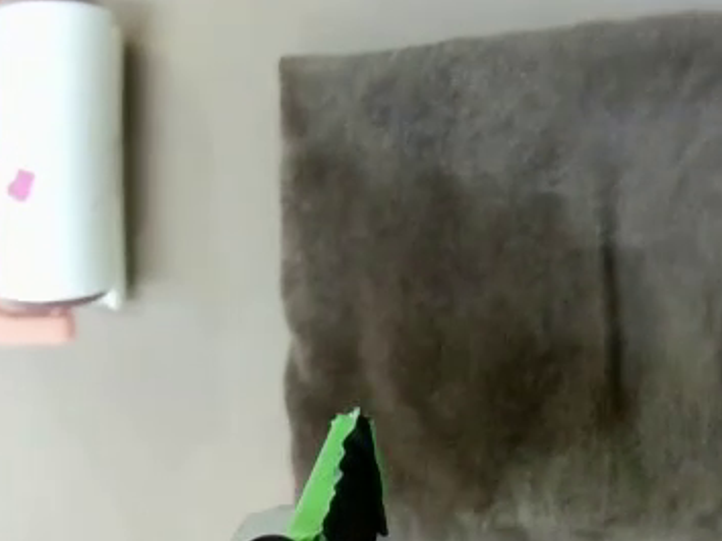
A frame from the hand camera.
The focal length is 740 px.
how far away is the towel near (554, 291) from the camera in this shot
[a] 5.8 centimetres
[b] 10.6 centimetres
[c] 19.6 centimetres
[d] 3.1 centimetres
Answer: c
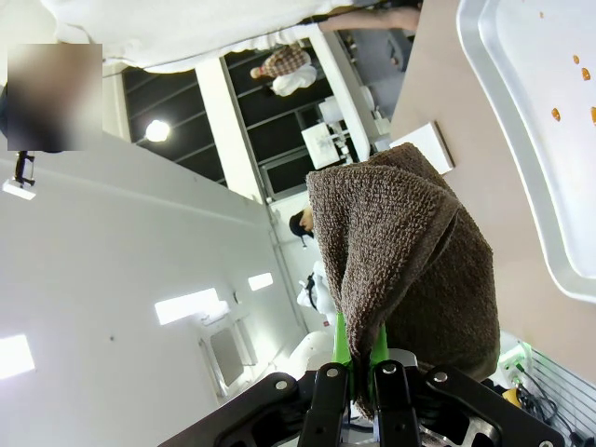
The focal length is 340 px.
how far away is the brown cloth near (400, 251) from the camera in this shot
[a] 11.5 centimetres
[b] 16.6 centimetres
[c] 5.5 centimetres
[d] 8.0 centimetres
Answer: a
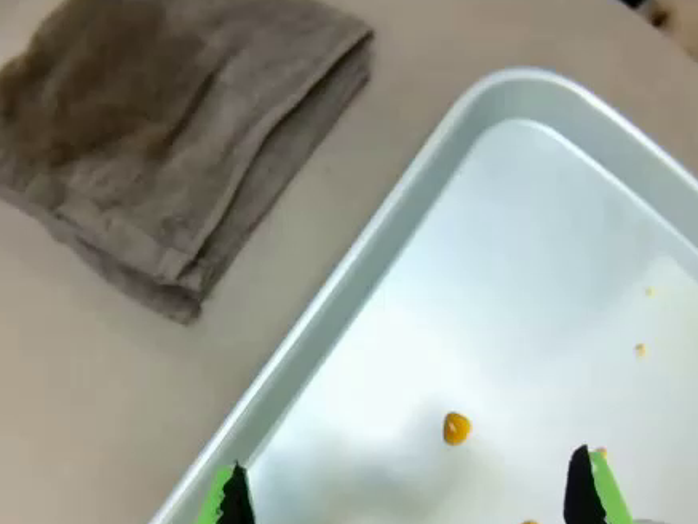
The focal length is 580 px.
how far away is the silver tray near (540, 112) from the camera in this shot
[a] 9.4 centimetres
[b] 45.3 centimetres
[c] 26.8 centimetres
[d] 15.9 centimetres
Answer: c
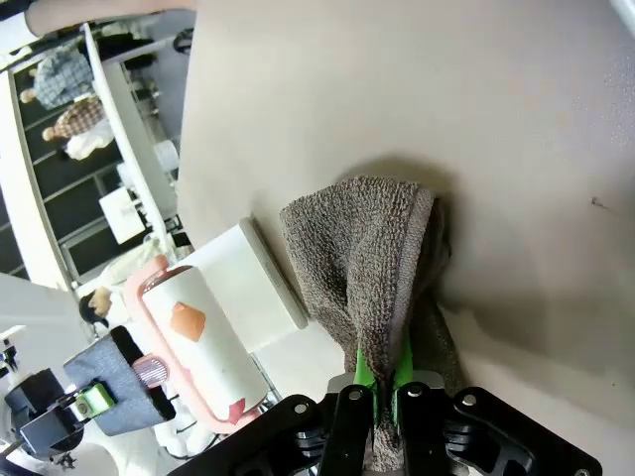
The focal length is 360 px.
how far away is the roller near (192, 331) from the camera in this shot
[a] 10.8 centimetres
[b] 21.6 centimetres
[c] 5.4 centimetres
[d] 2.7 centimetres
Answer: b
